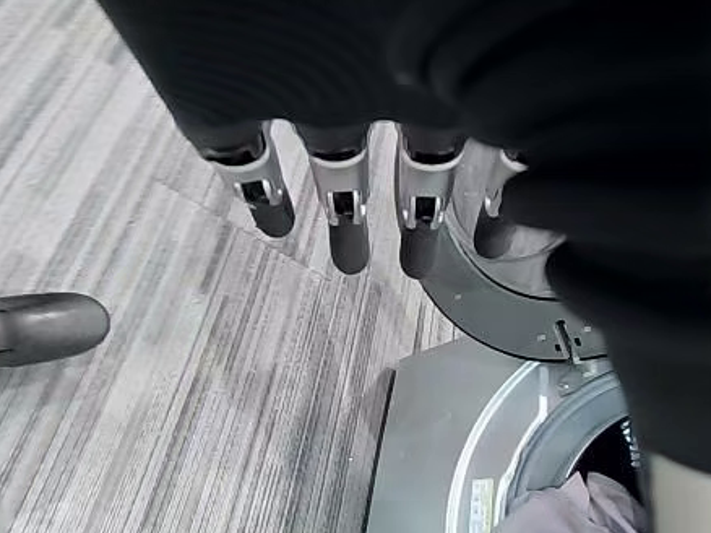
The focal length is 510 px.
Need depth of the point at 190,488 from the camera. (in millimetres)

577 millimetres

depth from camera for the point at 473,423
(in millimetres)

604 millimetres

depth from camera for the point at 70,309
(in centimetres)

52.1 centimetres

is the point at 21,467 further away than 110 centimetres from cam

no

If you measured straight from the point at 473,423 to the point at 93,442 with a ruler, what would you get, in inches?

16.7 inches

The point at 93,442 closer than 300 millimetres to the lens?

no

